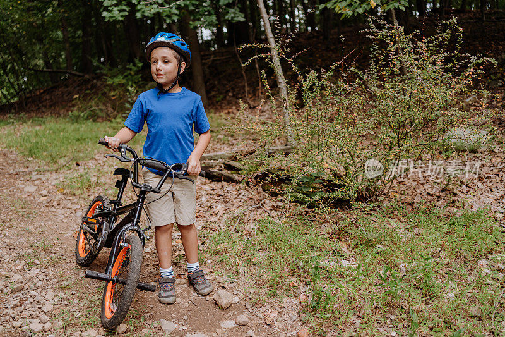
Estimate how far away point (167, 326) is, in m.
2.892
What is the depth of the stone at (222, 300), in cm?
316.8
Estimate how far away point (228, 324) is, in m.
2.953
